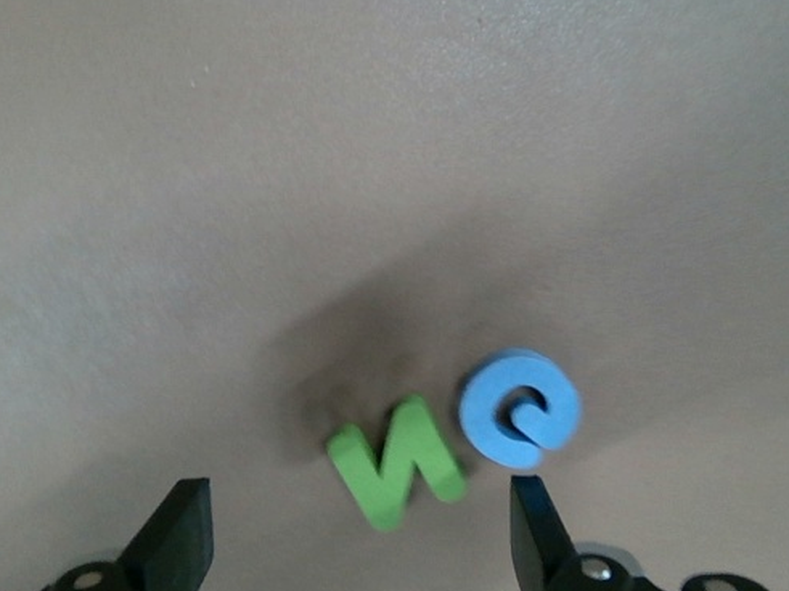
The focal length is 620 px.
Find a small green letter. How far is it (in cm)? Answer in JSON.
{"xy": [381, 489], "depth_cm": 17.2}
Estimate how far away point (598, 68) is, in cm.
15.6
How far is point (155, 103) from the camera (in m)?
0.16
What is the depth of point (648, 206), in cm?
16.3
